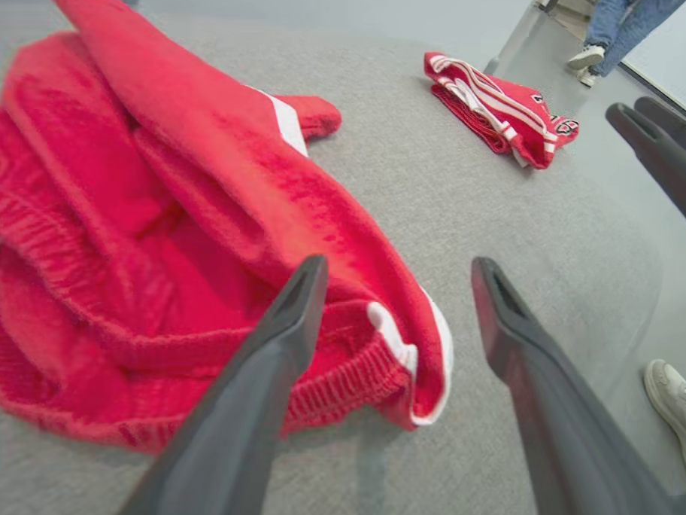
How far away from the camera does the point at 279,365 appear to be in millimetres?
77

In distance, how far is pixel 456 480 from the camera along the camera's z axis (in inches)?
6.74

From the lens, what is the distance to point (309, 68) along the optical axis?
0.34 m

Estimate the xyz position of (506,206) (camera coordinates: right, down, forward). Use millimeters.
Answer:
(145, -46, 309)

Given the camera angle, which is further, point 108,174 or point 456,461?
point 456,461

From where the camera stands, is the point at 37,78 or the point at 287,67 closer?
the point at 37,78

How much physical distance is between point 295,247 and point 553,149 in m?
0.30

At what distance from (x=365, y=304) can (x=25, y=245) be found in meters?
0.12

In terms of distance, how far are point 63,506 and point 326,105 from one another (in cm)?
24.4

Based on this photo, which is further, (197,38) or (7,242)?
(197,38)

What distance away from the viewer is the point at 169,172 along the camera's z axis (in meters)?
0.15

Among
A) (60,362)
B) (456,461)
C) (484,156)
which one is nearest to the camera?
(60,362)

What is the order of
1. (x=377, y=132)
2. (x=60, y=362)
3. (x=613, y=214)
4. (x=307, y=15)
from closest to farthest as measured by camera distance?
(x=60, y=362), (x=377, y=132), (x=613, y=214), (x=307, y=15)

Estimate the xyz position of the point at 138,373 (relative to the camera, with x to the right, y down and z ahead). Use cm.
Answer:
(-7.5, 4.3, 14.3)

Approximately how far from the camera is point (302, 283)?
9.5 cm

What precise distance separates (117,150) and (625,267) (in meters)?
0.42

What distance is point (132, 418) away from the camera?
13.3 centimetres

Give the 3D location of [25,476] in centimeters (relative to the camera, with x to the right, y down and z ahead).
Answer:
(-10.0, 6.9, 12.2)

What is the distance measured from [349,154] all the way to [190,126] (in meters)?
0.14

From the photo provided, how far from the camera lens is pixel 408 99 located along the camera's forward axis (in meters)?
0.37

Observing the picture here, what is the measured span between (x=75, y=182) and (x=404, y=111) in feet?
0.92

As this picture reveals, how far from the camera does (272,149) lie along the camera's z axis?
0.533ft

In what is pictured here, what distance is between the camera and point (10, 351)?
0.13m
